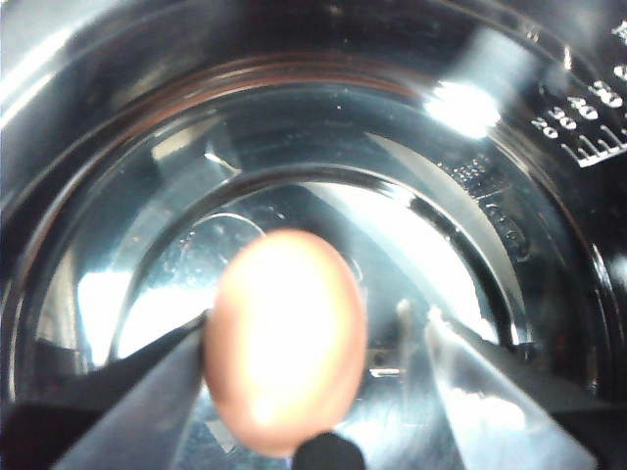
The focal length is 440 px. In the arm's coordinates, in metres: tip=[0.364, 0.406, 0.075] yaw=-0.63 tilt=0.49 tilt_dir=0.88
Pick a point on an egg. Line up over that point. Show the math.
Egg: at (286, 327)
Where the gripper would land: (320, 318)
Gap right in the picture ≈ -0.009 m
Gap up in the picture ≈ 0.001 m
Picture right, in the arm's axes = (cos(yaw), sin(yaw)) = (cos(-0.63), sin(-0.63)) = (0.808, -0.589)
Picture up, in the arm's axes = (-sin(yaw), cos(yaw)) = (0.589, 0.808)
Move = gap right × picture right + gap up × picture up = -0.009 × (0.808, -0.589) + 0.001 × (0.589, 0.808) = (-0.007, 0.006) m
Target = tip + move = (0.364, 0.406) + (-0.007, 0.006) = (0.357, 0.412) m
Distance to move = √((-0.007)² + 0.006²) = 0.009 m
Lined up already (within 0.02 m)? 0.009 < 0.02, so yes
